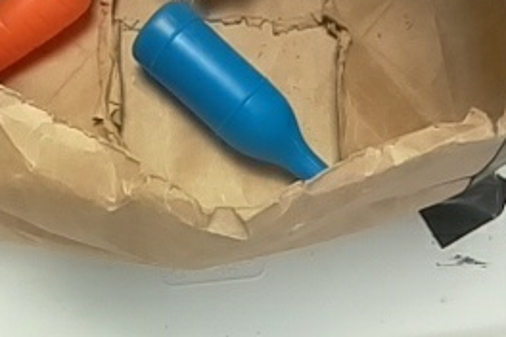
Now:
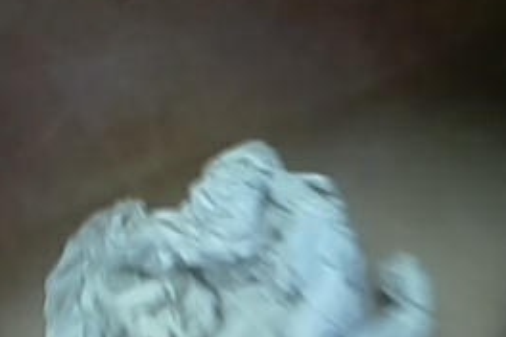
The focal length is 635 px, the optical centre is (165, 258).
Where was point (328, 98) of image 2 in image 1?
out of view
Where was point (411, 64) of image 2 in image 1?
out of view
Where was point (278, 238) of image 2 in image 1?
out of view
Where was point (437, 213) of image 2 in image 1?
out of view
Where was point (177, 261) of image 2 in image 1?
out of view
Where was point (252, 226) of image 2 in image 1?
out of view
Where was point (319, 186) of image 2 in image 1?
out of view
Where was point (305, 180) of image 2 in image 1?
out of view
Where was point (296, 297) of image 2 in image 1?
out of view
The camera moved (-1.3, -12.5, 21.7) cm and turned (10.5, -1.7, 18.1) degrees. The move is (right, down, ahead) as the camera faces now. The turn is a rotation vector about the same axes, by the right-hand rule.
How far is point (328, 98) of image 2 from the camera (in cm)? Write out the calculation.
In image 1: out of view, so can't triangulate
Estimated depth ≈ 11.2 cm
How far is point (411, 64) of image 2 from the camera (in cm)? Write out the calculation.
In image 1: out of view, so can't triangulate
Estimated depth ≈ 11.1 cm
